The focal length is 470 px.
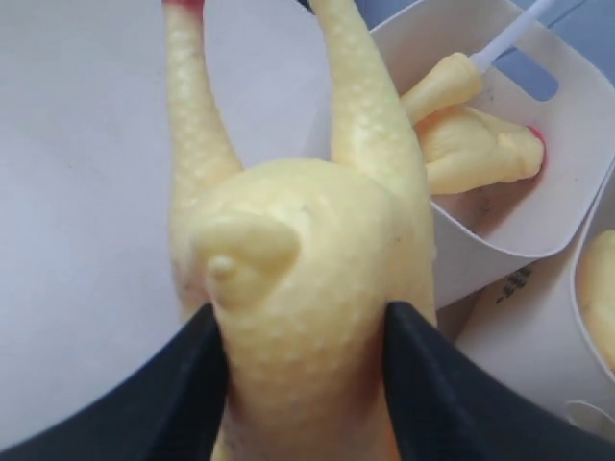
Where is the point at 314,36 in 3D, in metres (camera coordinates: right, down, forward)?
(0.010, -0.200, 0.548)

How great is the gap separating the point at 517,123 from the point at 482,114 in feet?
0.119

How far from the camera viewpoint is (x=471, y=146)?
1.284ft

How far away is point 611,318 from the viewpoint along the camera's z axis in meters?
0.284

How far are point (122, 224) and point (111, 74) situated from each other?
156 mm

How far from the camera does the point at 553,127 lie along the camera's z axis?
1.407 ft

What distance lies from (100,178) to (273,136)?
6.19 inches

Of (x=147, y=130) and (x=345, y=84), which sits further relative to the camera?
(x=147, y=130)

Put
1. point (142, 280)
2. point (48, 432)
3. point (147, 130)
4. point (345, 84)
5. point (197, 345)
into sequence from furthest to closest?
point (147, 130)
point (142, 280)
point (345, 84)
point (197, 345)
point (48, 432)

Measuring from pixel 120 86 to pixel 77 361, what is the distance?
24.1 cm

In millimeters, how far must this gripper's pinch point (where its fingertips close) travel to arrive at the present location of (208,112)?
65

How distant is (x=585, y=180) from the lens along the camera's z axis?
34.4 centimetres

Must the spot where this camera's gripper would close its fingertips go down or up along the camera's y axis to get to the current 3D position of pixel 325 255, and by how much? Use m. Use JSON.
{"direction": "up", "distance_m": 0.022}

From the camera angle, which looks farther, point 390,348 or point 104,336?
point 104,336

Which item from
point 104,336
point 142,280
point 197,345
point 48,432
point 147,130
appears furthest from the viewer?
point 147,130

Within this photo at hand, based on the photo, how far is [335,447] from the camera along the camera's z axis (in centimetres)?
10.6

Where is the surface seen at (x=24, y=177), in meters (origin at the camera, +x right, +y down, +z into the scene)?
(-0.208, -0.025, 0.353)

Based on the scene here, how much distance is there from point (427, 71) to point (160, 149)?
9.67 inches

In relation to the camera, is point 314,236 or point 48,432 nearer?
point 48,432

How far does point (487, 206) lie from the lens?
0.454 metres

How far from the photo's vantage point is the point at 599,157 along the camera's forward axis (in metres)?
0.360

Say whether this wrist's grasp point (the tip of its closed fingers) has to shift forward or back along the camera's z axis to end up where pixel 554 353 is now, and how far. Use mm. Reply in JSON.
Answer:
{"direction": "forward", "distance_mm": 142}

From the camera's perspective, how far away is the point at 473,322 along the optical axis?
373mm

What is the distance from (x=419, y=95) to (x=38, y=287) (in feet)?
1.013

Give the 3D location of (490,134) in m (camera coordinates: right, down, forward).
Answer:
(0.161, -0.066, 0.415)

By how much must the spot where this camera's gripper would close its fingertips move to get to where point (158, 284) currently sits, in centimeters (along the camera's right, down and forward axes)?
(-10.6, 2.1, 22.1)

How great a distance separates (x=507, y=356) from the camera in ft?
0.980
